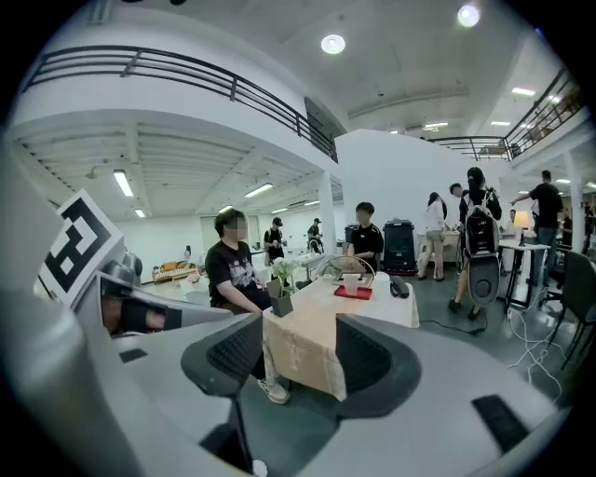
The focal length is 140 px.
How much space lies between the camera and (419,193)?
2.355 metres

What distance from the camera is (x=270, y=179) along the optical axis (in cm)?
352.5

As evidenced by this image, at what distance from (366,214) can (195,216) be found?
603.8cm

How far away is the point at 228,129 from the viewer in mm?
1295

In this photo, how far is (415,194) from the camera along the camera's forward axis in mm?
2407

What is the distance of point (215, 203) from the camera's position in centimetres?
437.6

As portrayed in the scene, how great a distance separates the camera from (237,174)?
2.586 m

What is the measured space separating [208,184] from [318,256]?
3189mm

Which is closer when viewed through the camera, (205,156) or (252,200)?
(205,156)

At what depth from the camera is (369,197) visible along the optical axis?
3.074m

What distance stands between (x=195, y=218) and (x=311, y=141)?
5113 mm

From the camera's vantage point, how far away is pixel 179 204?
3677mm

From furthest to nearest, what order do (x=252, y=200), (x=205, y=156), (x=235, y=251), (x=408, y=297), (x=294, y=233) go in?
(x=294, y=233) → (x=252, y=200) → (x=205, y=156) → (x=235, y=251) → (x=408, y=297)

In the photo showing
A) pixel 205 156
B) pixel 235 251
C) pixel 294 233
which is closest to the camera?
pixel 235 251

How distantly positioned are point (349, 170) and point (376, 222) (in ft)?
4.954

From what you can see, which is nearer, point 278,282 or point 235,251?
point 278,282

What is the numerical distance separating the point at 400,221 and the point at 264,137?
2705 mm

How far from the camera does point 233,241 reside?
102.7cm

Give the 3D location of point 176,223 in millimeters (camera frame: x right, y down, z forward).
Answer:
(-4667, -695, 4371)

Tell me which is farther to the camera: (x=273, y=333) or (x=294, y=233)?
(x=294, y=233)

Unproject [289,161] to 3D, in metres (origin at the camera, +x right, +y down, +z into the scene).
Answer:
(-0.171, -1.474, 2.392)

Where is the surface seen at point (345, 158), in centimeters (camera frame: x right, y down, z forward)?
(127.1, -220.5, 333.9)

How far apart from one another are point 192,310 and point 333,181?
416.7 cm
